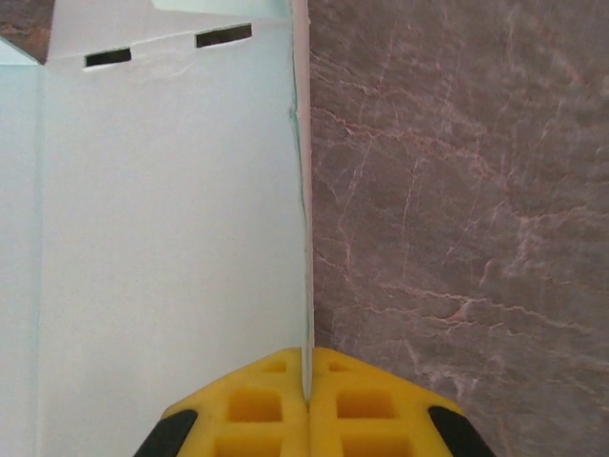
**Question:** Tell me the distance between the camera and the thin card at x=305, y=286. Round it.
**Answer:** 14cm

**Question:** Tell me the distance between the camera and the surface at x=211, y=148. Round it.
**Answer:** 14cm

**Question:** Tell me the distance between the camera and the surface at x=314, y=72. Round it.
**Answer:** 16cm

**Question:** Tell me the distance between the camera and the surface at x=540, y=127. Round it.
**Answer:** 17cm

